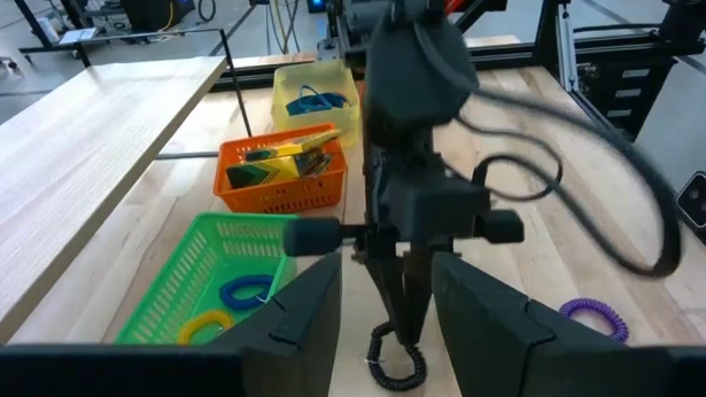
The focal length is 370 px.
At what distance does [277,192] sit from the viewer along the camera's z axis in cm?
43.0

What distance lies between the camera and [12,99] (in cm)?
298.2

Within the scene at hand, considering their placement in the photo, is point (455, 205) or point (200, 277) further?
point (200, 277)

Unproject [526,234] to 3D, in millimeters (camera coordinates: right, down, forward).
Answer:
(187, 39, 399)

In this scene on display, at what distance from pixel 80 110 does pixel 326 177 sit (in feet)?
0.905

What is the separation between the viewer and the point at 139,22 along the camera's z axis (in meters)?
3.471

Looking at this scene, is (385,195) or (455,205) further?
(385,195)

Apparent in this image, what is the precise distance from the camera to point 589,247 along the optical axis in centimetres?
37.8

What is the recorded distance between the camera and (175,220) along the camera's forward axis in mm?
469

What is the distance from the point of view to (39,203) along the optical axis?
27.7 centimetres

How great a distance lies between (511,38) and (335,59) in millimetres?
396

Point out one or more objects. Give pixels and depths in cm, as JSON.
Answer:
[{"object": "green tray", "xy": [203, 277], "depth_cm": 38.0}]

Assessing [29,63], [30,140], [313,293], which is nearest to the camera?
[313,293]

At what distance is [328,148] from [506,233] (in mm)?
261

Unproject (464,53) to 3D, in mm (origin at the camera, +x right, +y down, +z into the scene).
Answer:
(64, -83, 212)

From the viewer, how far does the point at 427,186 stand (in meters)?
0.233

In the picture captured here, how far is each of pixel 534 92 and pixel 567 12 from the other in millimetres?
156

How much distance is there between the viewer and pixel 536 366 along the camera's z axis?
0.057 meters
